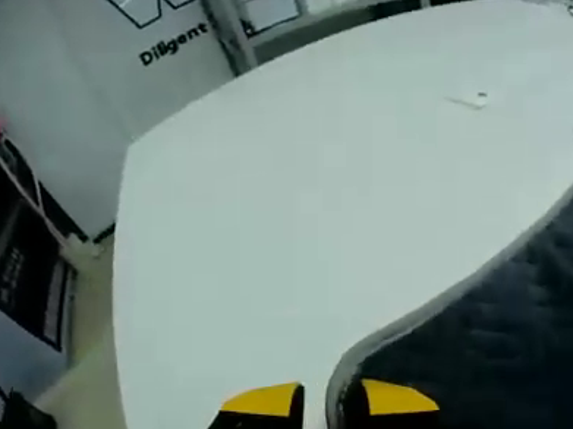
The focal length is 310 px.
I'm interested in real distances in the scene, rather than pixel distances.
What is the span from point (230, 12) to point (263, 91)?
1.308 metres

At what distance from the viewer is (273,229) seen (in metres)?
0.273

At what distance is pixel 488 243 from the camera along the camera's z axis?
0.180m

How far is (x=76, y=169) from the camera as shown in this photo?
1956 mm

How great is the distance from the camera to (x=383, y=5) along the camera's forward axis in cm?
214.3

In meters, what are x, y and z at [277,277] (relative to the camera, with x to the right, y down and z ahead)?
(-0.007, 0.047, 0.232)

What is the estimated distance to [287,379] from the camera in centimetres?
17.1

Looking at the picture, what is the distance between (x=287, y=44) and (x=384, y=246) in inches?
91.63

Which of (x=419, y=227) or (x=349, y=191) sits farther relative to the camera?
(x=349, y=191)

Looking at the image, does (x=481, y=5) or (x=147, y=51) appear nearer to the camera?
(x=481, y=5)

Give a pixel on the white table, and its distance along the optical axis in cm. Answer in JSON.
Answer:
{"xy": [333, 173], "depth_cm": 29.9}

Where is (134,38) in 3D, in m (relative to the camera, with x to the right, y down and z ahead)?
(-1.085, -1.232, 1.729)

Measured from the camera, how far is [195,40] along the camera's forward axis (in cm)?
192.9

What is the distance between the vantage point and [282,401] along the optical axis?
0.296 feet

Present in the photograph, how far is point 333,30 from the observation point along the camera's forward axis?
218.2 cm

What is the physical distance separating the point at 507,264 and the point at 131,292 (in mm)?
335

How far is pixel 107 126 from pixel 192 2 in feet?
3.475

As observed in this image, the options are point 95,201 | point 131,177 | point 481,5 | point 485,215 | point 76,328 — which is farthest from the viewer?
point 95,201
